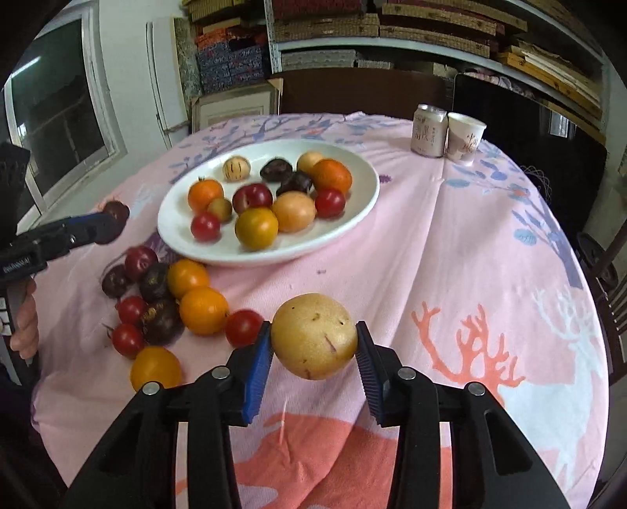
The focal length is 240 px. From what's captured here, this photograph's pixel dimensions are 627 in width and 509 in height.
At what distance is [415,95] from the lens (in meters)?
0.84

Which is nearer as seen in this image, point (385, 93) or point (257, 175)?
point (257, 175)

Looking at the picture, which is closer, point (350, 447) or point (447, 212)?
point (350, 447)

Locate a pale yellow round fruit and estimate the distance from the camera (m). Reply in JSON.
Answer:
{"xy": [314, 335], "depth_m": 0.101}

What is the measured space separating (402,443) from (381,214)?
0.768 ft

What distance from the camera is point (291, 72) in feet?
3.15

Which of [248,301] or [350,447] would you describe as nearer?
[350,447]

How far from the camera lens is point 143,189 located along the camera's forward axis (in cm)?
36.0

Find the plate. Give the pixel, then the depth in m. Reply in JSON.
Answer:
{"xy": [353, 223], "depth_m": 0.194}

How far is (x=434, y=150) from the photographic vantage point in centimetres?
35.6

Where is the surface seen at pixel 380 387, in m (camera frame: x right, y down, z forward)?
(0.022, 0.041, 0.073)

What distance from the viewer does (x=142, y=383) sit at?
0.11 m

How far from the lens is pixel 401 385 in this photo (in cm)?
7.2

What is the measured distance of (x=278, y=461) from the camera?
0.10m

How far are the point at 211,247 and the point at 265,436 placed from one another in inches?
6.94

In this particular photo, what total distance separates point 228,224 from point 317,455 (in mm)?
229

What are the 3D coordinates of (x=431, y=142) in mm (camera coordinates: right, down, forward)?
(203, -218, 346)

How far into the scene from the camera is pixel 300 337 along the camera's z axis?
0.333ft

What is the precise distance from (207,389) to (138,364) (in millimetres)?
102
